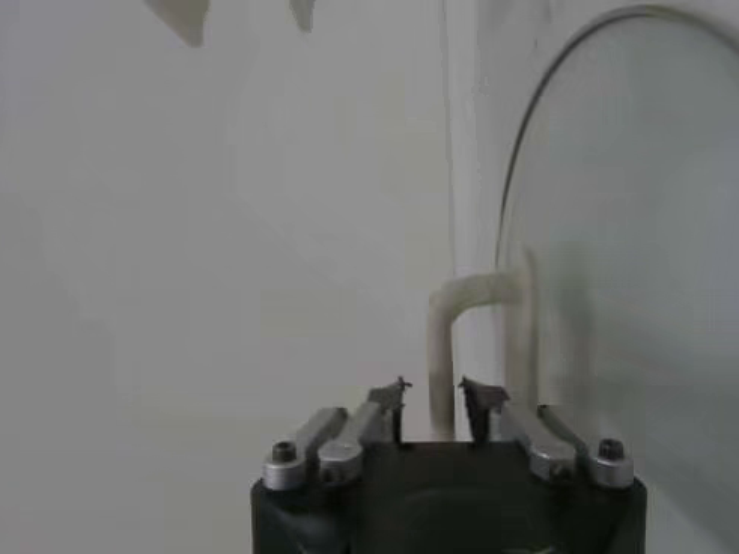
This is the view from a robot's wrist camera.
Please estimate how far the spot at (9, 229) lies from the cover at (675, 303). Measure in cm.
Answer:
62.0cm.
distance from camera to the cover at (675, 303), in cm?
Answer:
15.5cm.
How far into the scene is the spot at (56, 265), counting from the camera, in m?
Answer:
0.549m.
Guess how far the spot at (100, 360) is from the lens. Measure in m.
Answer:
0.545m.
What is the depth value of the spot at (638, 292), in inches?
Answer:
7.0in.
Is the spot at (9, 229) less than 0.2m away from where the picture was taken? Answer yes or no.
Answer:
No.
